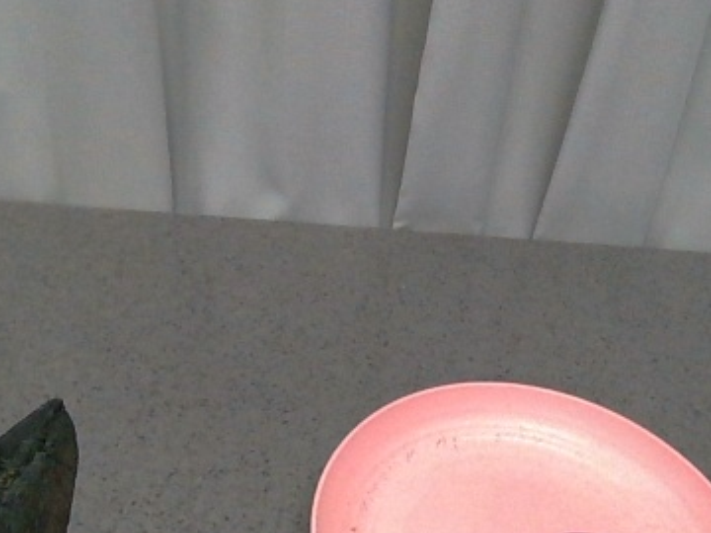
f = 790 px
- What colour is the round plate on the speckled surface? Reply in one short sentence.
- The plate is pink.
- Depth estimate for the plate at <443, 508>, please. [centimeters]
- 43.7cm
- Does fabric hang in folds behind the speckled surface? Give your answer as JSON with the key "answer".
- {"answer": "yes"}
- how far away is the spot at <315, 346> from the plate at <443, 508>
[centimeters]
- 16.4cm
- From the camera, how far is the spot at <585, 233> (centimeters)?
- 70.6cm
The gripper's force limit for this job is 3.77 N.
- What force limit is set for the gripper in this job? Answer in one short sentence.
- The gripper's force limit is 3.77 N.
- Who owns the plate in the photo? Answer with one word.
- Unknown
